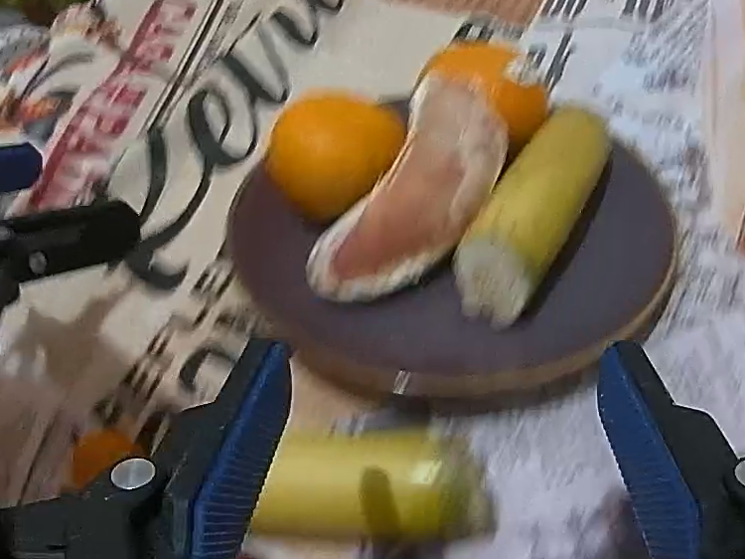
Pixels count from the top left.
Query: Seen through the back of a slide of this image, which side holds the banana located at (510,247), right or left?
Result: Left.
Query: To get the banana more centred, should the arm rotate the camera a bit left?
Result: No.
